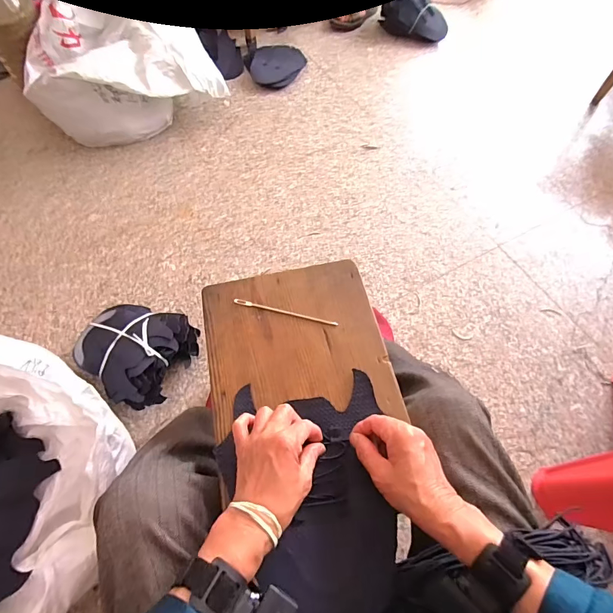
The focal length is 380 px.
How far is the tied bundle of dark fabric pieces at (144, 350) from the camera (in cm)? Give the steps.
Edges: (181, 313), (115, 403)
True span: about 27.1 cm
Apparent span = sqrt((181 - 115)^2 + (403 - 313)^2) = 112 px
Depth = focal length * true span / apparent span = 380 * 27.1 / 112 = 91.9 cm
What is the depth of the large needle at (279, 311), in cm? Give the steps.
Edges: (233, 300), (338, 326)
True span: about 15.1 cm
Apparent span = sqrt((338 - 233)^2 + (326 - 300)^2) = 108 px
Depth = focal length * true span / apparent span = 380 * 15.1 / 108 = 53.1 cm
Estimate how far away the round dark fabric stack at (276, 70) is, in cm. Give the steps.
Edges: (245, 63), (307, 63)
True span: about 24.5 cm
Apparent span = 307 - 245 = 62 px
Depth = focal length * true span / apparent span = 380 * 24.5 / 62 = 150.2 cm
